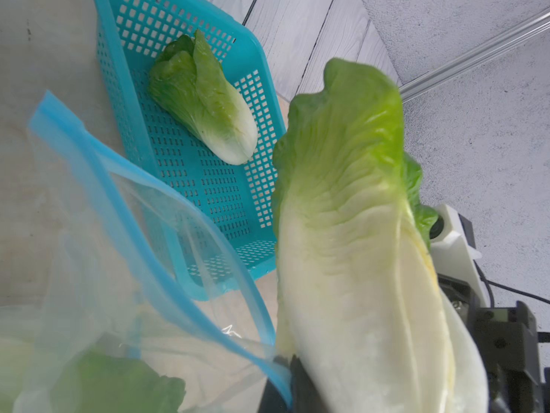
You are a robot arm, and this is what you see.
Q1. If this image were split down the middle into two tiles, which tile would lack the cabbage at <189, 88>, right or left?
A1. right

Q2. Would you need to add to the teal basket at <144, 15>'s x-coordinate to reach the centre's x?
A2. yes

